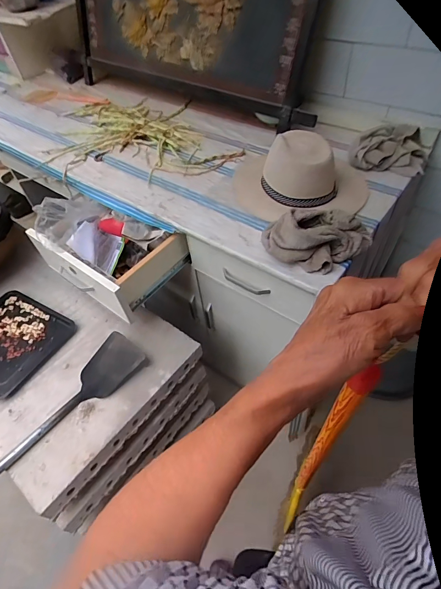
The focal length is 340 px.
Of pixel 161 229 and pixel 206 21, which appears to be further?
pixel 206 21

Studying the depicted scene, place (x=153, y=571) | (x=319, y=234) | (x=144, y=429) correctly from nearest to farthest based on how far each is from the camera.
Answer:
(x=153, y=571), (x=319, y=234), (x=144, y=429)

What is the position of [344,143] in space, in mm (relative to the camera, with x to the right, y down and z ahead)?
(358, -435, 989)

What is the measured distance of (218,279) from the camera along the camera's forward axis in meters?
0.915

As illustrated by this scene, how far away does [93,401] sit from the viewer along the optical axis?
2.654ft

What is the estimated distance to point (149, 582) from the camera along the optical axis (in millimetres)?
180

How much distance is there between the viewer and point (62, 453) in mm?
739

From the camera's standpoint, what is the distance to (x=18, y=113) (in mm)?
1325

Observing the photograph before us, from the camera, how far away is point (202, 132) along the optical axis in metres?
1.096

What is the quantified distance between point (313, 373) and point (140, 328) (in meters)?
0.740

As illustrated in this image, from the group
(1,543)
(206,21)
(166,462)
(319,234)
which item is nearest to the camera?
(166,462)

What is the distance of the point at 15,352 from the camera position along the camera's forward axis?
35.81 inches

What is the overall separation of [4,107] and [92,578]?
1.667 m

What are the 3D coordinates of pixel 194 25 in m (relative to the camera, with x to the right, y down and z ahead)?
(-0.077, -0.813, 1.038)

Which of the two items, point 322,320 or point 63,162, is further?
point 63,162

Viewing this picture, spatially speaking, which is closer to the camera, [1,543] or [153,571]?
[153,571]

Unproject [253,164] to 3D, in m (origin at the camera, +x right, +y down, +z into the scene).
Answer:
(0.092, -0.359, 0.951)

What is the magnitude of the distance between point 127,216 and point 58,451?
1.884 ft

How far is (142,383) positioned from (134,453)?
17.9 cm

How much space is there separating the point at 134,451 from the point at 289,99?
104.7 cm

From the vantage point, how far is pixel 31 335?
0.942m

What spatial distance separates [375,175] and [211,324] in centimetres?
65.3

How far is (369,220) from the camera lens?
2.621ft
